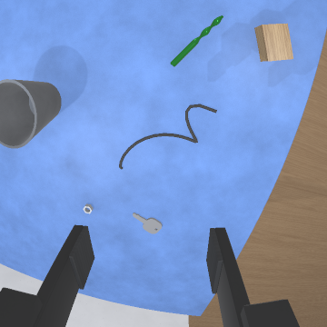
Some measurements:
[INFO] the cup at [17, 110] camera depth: 26.4 cm
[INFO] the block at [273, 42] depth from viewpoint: 21.9 cm
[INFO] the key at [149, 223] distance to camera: 34.9 cm
